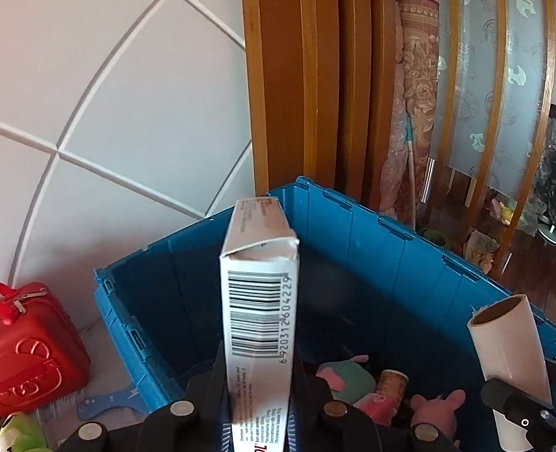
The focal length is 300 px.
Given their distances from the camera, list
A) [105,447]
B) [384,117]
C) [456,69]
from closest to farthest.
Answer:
1. [105,447]
2. [384,117]
3. [456,69]

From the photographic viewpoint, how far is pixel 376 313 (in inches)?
20.10

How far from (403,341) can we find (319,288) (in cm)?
21.0

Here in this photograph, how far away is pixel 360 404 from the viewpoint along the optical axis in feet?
1.193

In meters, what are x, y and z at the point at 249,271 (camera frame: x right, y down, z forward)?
(-0.007, 0.010, 0.068)

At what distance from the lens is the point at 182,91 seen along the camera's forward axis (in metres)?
0.607

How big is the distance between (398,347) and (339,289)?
0.530ft

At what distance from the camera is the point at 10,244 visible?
1.457 feet

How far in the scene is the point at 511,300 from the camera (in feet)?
0.471

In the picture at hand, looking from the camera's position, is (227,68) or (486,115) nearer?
(227,68)

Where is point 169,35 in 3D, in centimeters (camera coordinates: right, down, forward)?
(-21.7, -42.3, 52.5)

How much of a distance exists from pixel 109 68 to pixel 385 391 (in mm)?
785

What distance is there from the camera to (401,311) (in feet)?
1.525

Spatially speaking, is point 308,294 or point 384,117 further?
point 384,117

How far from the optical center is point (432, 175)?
1311 millimetres

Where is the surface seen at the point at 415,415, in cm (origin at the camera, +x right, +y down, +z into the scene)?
(24.2, 30.5, 39.4)

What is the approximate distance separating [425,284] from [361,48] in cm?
62.4

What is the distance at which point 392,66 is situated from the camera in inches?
31.68

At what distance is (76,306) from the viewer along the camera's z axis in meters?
0.605

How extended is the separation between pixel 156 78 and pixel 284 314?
2.114ft

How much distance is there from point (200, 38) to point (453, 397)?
86.4 cm

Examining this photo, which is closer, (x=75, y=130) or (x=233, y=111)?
(x=75, y=130)

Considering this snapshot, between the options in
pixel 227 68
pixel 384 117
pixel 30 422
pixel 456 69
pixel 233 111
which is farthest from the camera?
pixel 456 69
